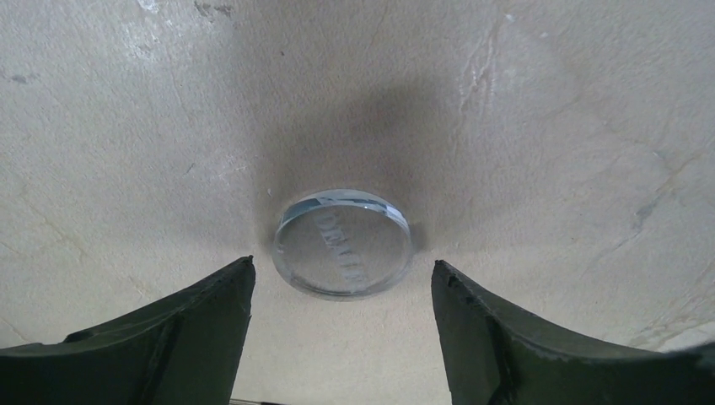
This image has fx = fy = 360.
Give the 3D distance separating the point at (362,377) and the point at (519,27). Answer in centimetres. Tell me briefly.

Straight line: 21.2 cm.

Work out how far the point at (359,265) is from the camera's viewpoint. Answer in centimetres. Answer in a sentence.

The depth is 16.4 cm.

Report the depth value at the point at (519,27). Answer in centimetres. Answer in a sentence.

The point at (519,27) sits about 10.2 cm away.

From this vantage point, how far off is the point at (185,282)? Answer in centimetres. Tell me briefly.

Roughly 17.0 cm from the viewpoint.

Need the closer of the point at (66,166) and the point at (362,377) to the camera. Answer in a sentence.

It's the point at (66,166).

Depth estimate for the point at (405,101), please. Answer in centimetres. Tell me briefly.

11.6 cm, roughly.

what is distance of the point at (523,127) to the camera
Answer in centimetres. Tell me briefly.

12.2 cm from the camera.

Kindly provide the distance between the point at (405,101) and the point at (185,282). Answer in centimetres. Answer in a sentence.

I'd say 13.1 cm.

